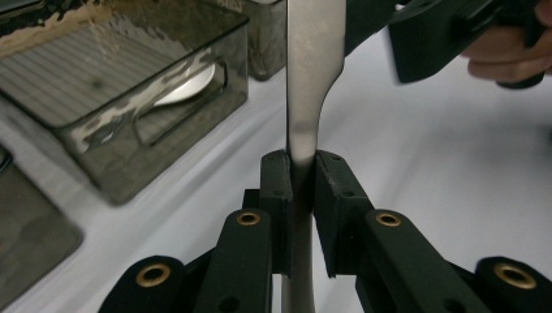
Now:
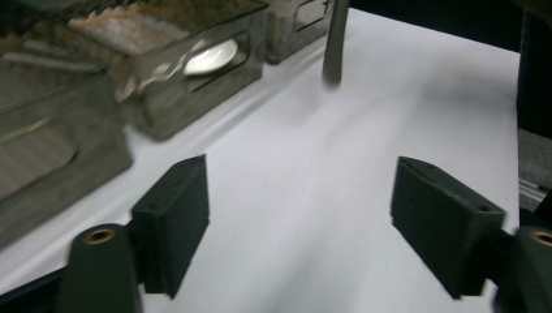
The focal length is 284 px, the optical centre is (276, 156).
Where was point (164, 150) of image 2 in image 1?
[124, 216]
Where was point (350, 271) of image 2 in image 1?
out of view
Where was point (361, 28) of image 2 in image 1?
hidden
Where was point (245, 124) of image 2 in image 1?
[224, 171]
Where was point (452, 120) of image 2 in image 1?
[476, 152]
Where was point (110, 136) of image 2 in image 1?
[39, 226]
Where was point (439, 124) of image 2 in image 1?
[461, 159]
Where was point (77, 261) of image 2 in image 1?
on the gripper
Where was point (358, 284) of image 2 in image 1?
out of view
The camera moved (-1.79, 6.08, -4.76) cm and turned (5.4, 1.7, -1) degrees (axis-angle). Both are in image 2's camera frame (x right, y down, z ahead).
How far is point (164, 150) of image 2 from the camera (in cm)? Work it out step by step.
Match in image 1: (124, 216)
Lens distortion: small
Without the rotation = (124, 216) rotated by (-5.4, -1.7, 1) degrees = (108, 243)
Parallax in y = 243 - 150 = 93 px
Pixels from centre = 243 - 156 = 87 px
Depth = (focal length * move down - pixels from centre * move ahead) / parallax = (284 * 6.08 - 87 * (-4.76)) / 93 = (1726.72 - (-414.12)) / 93 = 2140.84 / 93 = 23.0 cm
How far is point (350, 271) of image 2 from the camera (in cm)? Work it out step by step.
Match in image 1: out of view, so can't triangulate
Estimated depth ~ 17.4 cm
